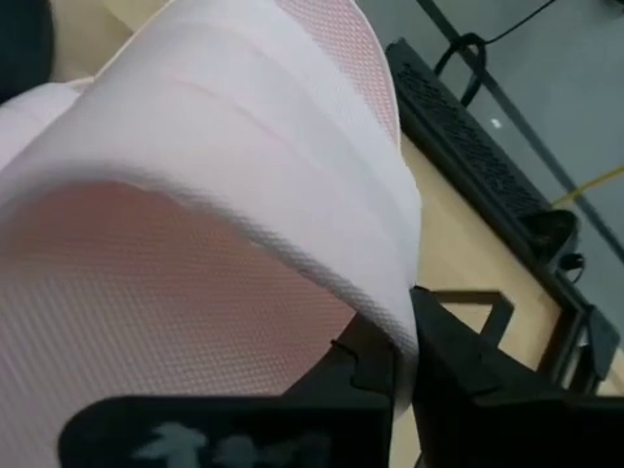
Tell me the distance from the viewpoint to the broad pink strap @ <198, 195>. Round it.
7 cm.

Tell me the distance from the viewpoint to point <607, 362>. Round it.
43 cm.

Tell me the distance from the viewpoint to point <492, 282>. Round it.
41 cm.

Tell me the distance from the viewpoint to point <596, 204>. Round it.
189 cm.

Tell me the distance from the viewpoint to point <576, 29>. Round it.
197 cm.

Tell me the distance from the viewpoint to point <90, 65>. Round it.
29 cm.

